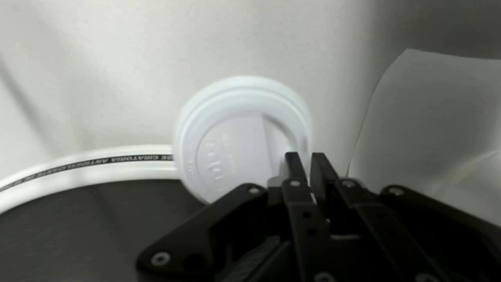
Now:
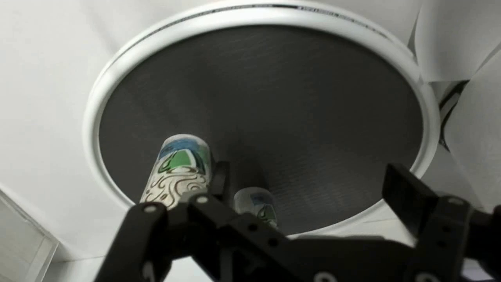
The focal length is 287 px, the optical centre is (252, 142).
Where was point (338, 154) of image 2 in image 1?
out of view
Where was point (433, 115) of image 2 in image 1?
hidden
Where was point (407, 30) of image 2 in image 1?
hidden
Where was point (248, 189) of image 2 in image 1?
out of view
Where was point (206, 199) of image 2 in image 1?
on the gripper
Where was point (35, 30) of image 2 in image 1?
out of view
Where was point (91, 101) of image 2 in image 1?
out of view
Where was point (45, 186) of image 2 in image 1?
out of view
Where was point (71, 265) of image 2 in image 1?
out of view
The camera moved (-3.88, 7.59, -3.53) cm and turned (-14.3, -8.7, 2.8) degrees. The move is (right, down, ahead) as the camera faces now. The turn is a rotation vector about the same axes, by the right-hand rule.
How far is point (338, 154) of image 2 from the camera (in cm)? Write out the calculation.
In image 1: out of view, so can't triangulate
Depth ≈ 37.9 cm
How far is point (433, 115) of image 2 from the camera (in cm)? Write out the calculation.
In image 1: hidden, so can't triangulate
Depth ≈ 31.6 cm
